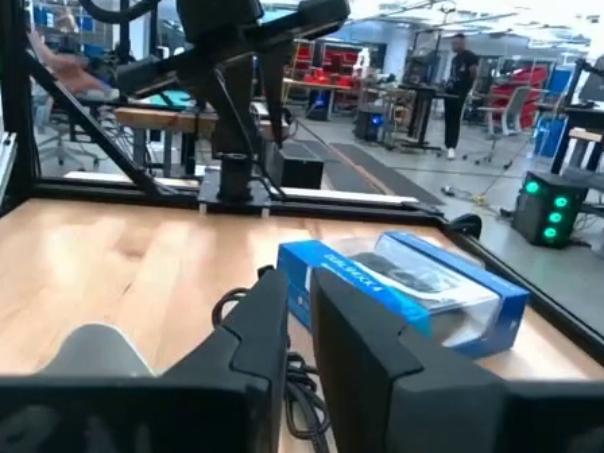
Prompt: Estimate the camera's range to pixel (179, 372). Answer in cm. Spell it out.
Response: six centimetres

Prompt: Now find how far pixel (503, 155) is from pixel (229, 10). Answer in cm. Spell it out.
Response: six hundred forty centimetres

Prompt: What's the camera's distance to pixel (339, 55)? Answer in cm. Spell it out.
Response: five hundred sixty-five centimetres

